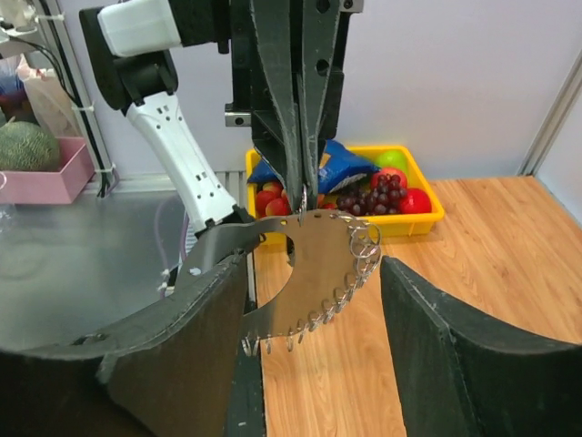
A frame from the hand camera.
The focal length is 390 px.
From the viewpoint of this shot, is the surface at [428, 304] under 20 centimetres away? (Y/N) Y.
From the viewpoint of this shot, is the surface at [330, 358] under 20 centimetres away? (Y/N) N.
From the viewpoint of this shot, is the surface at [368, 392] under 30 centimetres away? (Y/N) N.
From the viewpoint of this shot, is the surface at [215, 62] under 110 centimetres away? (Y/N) Y.
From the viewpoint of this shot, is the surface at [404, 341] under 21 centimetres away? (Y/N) Y.
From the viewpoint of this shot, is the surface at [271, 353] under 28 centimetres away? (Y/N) N.
